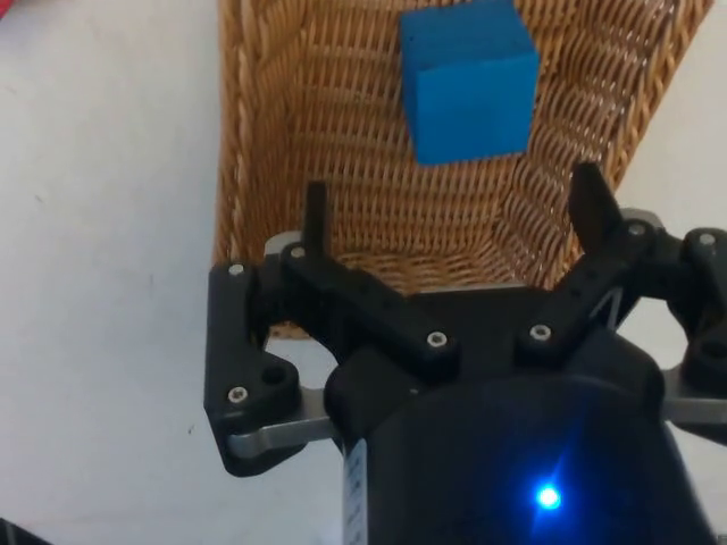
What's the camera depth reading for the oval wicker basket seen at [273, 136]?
The camera is 33.5 centimeters from the oval wicker basket seen at [273, 136].
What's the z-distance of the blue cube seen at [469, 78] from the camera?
Roughly 28.4 centimeters.
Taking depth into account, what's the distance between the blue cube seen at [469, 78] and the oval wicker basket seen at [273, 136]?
That's roughly 10.2 centimeters.
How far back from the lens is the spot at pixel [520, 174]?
Roughly 38.8 centimeters from the viewpoint.
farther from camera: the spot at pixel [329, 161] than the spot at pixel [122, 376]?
No.
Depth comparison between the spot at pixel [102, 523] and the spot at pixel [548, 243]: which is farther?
Probably the spot at pixel [102, 523].
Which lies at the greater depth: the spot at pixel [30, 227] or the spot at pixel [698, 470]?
That would be the spot at pixel [698, 470].
